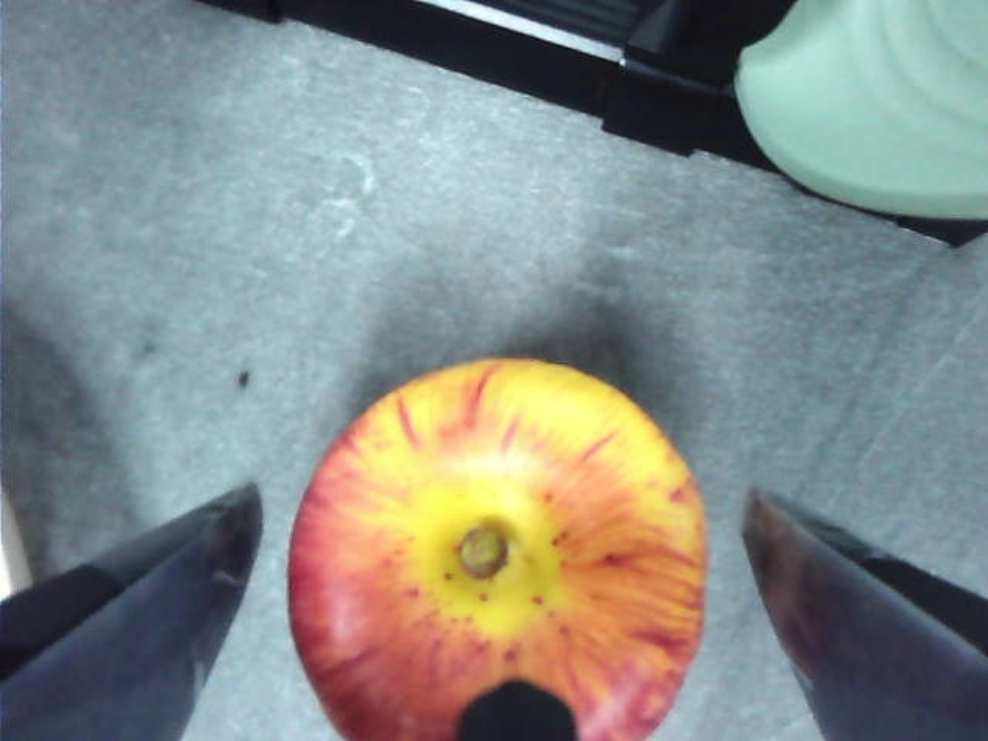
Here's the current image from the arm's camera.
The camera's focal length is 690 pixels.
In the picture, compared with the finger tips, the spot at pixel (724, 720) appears lower.
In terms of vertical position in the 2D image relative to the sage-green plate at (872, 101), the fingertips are further down.
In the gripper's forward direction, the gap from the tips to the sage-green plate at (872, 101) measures 1.5 cm.
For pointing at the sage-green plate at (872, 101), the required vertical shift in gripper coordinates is up.
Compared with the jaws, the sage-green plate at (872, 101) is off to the right.
